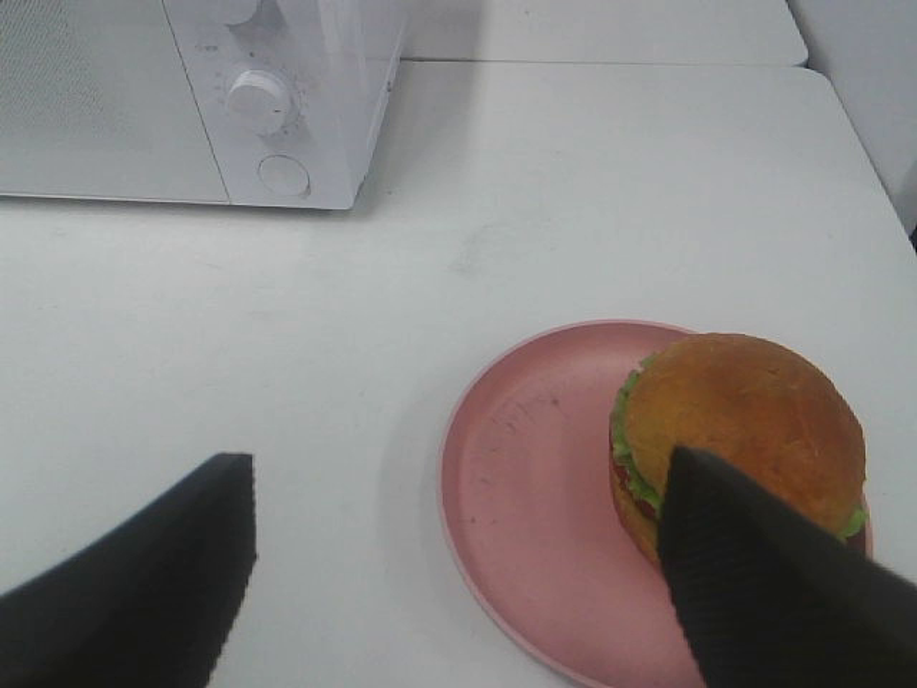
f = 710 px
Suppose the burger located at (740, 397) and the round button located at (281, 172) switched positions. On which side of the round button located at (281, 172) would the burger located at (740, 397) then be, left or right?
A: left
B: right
A
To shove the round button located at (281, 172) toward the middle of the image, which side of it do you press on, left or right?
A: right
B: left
B
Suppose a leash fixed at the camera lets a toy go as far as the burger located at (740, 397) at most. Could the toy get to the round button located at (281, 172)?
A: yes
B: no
B
